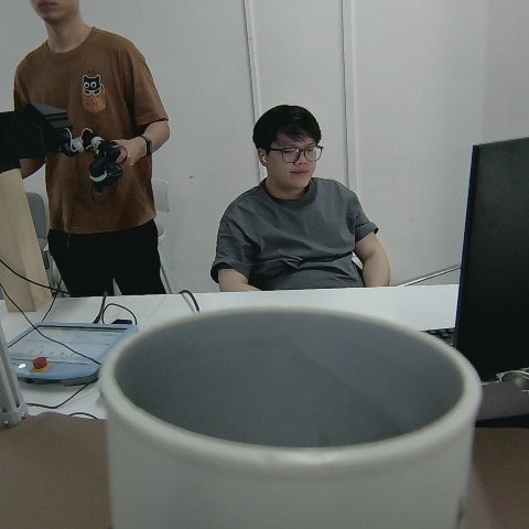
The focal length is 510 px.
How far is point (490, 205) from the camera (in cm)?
59.2
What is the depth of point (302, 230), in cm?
162.5
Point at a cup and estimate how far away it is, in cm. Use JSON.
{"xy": [256, 418], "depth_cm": 15.8}
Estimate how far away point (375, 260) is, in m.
1.66
